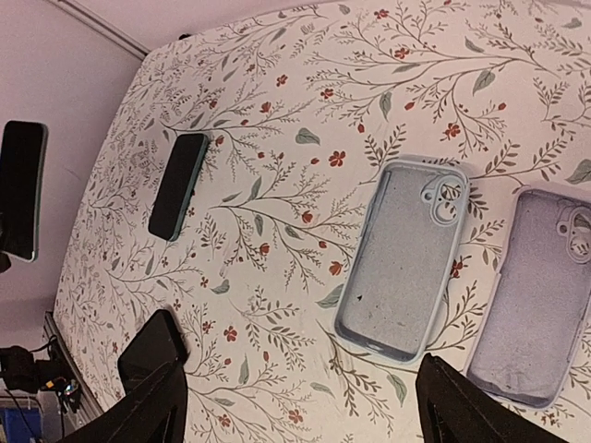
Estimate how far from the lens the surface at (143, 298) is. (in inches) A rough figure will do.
15 in

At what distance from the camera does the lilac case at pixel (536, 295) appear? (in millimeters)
170 mm

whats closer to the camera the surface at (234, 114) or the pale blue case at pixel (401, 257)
the pale blue case at pixel (401, 257)

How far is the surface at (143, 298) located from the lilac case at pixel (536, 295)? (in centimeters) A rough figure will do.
44 cm

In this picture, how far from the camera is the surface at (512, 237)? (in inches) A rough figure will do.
7 in

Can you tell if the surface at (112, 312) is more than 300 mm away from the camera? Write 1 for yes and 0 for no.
1

